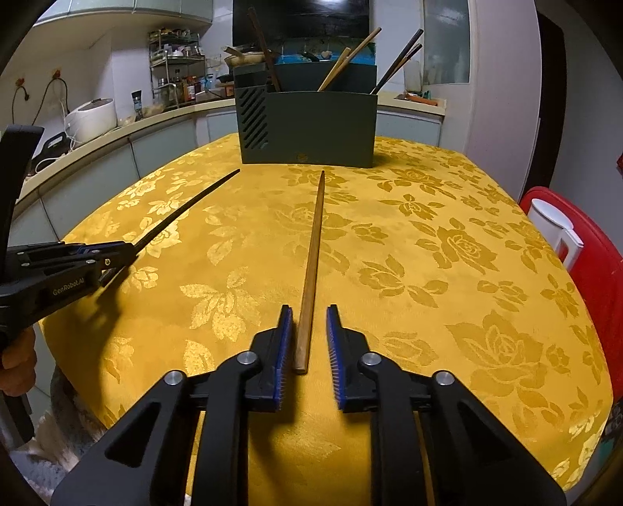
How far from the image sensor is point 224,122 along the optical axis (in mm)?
995

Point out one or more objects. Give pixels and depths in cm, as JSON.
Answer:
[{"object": "bamboo chopstick", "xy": [312, 265], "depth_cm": 16.6}]

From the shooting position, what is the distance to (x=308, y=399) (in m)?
0.096

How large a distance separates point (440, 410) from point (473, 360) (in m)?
0.075

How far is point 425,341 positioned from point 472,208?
0.716 feet

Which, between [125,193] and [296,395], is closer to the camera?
[296,395]

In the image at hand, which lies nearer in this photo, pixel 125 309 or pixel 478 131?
pixel 125 309

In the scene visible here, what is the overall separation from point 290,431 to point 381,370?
0.051m

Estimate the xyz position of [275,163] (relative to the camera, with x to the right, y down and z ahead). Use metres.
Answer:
(-0.053, -0.144, 0.356)

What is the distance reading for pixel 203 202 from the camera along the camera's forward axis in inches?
9.89

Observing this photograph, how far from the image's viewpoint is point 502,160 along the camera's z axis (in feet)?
1.973

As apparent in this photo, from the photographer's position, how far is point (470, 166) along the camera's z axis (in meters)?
0.407

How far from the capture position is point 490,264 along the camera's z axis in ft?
0.537

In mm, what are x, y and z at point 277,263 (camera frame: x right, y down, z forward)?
(-22, 6, 169)

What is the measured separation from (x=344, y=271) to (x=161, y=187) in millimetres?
314

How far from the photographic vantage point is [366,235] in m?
0.196

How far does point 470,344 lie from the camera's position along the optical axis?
111 millimetres

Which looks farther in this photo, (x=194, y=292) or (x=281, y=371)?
(x=194, y=292)
